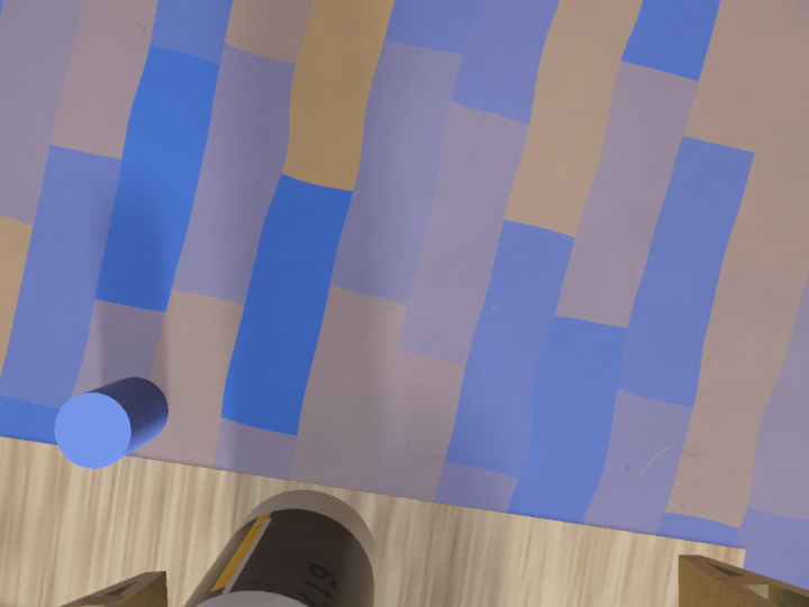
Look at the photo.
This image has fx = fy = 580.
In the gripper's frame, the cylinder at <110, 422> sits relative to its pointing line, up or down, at 22 mm up.
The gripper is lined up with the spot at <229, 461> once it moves 59 mm to the left and 3 mm up.
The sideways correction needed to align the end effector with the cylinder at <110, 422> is 83 mm to the left.
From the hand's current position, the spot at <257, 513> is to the left.
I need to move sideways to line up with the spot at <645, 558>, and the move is 71 mm to the right.
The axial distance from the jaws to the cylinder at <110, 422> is 48 mm.
